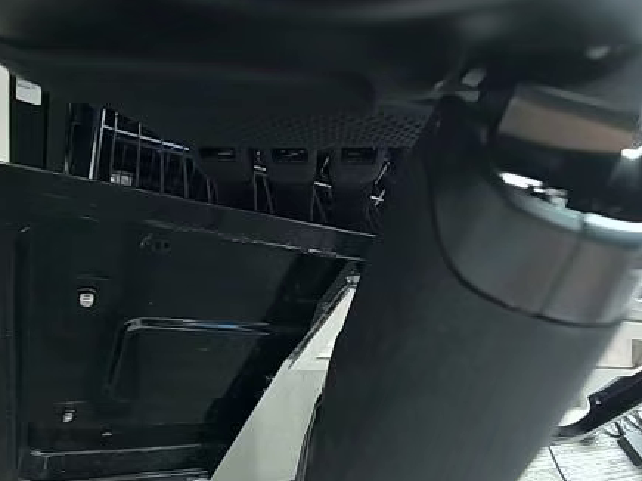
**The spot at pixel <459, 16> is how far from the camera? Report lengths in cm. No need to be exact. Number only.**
5

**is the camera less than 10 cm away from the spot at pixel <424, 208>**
Yes.

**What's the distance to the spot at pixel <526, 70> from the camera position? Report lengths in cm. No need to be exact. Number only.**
5

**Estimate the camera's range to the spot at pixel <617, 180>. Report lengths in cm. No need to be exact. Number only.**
6

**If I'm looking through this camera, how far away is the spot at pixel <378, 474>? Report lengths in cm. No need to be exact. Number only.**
8

